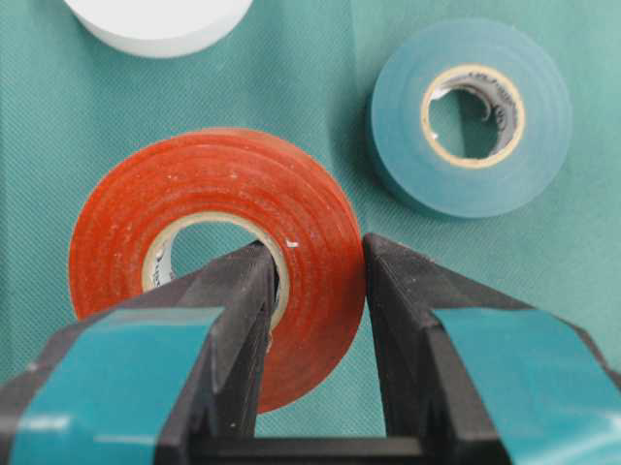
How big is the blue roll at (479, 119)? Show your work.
Physical size ≈ 7.0 cm
Endpoints: (373, 96), (569, 140)
Apparent size = √((569 - 373)² + (140 - 96)²) = 201 px
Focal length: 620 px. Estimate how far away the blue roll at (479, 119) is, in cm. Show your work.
Depth = focal length × physical size / apparent size = 620 × 7.0 / 201 = 21.6 cm
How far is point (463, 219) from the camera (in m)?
0.22
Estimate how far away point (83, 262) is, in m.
0.14
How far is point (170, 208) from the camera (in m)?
0.13
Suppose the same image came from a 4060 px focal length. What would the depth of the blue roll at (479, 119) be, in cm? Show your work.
Depth = focal length × physical size / apparent size = 4060 × 7.0 / 201 = 141.4 cm
